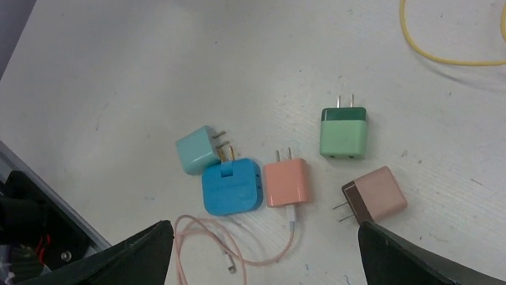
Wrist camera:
**Would the green charger @ (343,125) have to move rightward in the picture to reach its centre? Return JSON.**
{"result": "no"}

**If you cut out the blue charger @ (232,190) and the green charger @ (343,125) and pasted them in a row reversing their left-to-right order, which would be leftmost, the blue charger @ (232,190) or the green charger @ (343,125)? Return JSON.**
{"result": "the green charger"}

